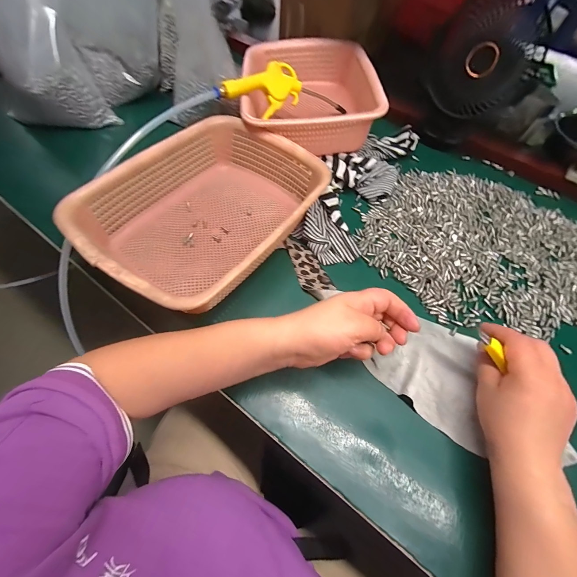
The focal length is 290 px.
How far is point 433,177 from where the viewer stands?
1.638ft

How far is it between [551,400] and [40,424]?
400mm

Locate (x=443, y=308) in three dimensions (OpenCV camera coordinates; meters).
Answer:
(0.201, 0.026, 0.378)

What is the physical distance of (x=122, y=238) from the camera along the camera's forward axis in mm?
379

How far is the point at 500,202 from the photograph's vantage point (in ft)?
1.593

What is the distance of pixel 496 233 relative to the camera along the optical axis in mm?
452

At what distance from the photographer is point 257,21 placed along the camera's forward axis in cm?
80.9

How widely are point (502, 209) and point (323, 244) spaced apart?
1.049 ft

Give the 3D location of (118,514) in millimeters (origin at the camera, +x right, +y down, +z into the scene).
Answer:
(-128, 170, 210)

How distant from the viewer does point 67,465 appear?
186 mm

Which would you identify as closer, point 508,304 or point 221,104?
point 508,304

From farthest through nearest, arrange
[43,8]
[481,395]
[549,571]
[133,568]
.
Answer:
[43,8] → [481,395] → [549,571] → [133,568]

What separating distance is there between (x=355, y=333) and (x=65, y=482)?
0.225 metres

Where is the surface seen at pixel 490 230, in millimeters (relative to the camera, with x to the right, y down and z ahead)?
(314, -90, 454)

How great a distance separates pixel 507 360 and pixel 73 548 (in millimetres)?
360

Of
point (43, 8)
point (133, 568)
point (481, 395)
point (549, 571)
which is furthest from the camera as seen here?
point (43, 8)

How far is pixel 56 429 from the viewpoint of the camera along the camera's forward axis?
0.195 m

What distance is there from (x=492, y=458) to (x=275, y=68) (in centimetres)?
57.7

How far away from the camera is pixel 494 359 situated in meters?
0.280

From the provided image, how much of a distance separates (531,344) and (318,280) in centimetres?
22.6

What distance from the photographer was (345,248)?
403 millimetres

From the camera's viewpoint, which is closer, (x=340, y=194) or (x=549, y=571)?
(x=549, y=571)

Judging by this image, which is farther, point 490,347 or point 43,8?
point 43,8
